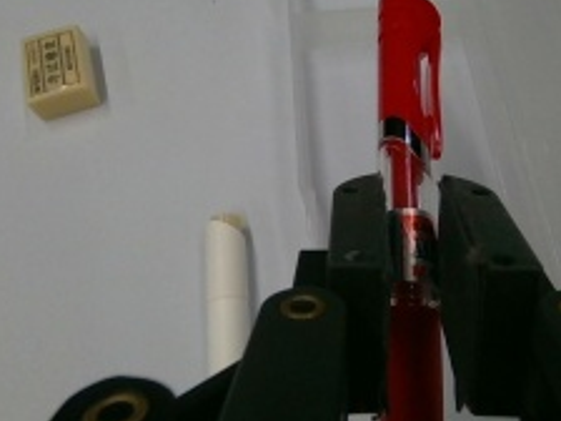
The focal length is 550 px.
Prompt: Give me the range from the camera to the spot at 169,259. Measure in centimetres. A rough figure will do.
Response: 19

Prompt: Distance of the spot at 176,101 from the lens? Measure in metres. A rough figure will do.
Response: 0.22

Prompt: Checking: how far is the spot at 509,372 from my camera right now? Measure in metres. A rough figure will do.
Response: 0.07

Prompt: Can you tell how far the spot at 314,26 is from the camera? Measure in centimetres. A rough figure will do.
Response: 22

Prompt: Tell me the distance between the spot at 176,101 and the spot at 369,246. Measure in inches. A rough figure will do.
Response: 6

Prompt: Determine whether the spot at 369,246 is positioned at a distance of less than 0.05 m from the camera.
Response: No

